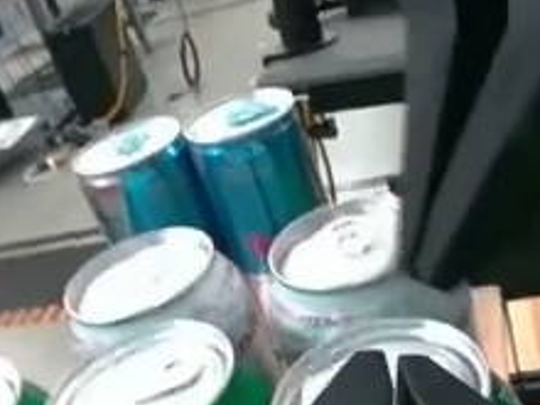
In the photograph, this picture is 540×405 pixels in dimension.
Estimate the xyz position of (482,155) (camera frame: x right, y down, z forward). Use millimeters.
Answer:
(43, -9, 158)

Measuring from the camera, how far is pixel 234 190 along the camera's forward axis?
0.337 m

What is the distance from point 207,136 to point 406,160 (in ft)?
0.582

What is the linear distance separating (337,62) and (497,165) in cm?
70.9

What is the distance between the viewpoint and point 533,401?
507mm

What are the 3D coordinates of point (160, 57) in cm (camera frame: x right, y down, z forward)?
(-60.8, -81.3, 459.5)

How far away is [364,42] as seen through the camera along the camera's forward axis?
2.858 ft

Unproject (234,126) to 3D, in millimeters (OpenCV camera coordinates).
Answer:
(-14, -32, 343)

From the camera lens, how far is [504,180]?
0.519 ft

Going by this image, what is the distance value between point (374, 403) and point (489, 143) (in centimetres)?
8.5

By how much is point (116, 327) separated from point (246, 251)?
4.14 inches

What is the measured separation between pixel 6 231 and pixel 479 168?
3.396 metres

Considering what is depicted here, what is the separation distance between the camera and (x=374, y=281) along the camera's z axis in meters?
0.225

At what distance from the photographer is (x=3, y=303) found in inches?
110.26

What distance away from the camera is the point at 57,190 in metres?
3.617

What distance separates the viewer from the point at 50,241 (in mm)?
3151

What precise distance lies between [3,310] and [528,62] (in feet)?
9.154

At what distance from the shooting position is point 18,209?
3.546 meters
